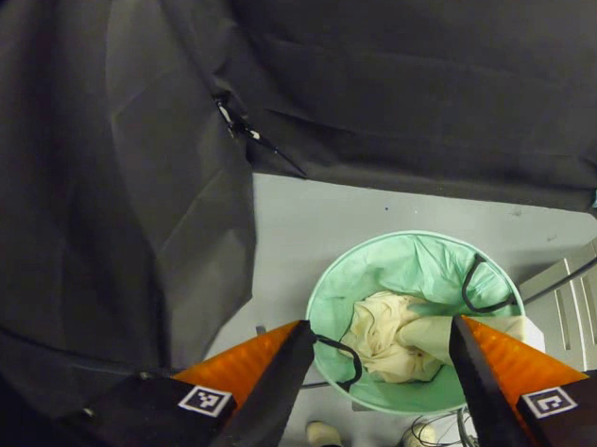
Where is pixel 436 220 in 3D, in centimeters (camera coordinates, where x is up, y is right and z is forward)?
(0.8, 49.9, 101.4)

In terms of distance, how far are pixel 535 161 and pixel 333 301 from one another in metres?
0.803

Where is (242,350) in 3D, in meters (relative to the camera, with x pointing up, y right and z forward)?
(-0.064, -0.029, 0.124)

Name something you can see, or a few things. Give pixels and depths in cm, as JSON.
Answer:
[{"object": "clothes", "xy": [398, 335], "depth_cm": 69.0}, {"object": "grey floor", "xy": [308, 229], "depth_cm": 105.8}, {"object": "laundry hamper", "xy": [347, 295], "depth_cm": 65.6}]

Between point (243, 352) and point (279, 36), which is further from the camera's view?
point (279, 36)

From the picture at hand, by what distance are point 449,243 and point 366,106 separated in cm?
49.8

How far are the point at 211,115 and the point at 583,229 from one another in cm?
149.3

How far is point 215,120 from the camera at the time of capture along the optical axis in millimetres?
831

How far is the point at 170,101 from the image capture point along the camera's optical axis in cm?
67.2

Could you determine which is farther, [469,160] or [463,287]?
[469,160]

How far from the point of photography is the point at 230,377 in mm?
100

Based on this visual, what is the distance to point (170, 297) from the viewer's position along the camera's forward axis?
772mm

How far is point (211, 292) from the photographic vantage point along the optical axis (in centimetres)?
91.4

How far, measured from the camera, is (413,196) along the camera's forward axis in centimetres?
107.4

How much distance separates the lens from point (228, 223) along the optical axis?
0.967 meters

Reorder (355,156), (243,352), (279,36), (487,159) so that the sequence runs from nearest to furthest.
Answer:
(243,352), (279,36), (487,159), (355,156)

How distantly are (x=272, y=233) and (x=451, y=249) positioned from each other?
668 mm

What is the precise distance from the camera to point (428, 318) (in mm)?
649
